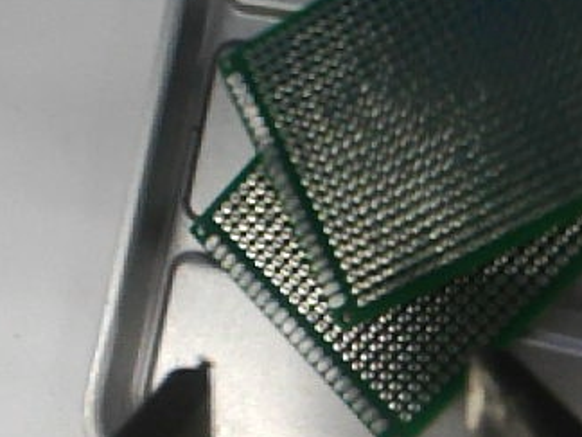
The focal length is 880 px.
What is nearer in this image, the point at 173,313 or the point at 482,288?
the point at 482,288

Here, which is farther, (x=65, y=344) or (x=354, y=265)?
(x=65, y=344)

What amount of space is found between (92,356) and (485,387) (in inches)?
4.12

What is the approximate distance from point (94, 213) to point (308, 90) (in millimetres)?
54

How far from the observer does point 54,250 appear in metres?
0.189

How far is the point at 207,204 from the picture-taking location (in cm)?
17.6

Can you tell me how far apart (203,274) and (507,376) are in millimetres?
84

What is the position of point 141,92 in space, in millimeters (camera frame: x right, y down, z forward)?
(-31, -26, 184)

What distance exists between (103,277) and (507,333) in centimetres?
8.4

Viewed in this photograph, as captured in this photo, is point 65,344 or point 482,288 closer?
point 482,288

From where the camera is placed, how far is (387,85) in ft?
0.530

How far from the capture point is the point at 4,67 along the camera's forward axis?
0.638 ft

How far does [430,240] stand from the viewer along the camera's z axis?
158 mm

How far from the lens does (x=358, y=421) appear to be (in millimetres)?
165

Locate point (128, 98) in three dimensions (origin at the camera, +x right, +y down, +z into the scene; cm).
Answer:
(-3.4, -2.5, 18.5)

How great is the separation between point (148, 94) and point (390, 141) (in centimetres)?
5.4

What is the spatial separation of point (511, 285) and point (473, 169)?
0.070ft

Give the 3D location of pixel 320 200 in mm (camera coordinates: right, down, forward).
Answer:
(6, -3, 165)

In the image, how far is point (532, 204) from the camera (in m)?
0.153

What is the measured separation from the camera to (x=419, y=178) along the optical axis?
6.27 inches

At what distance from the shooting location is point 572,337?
0.502 ft
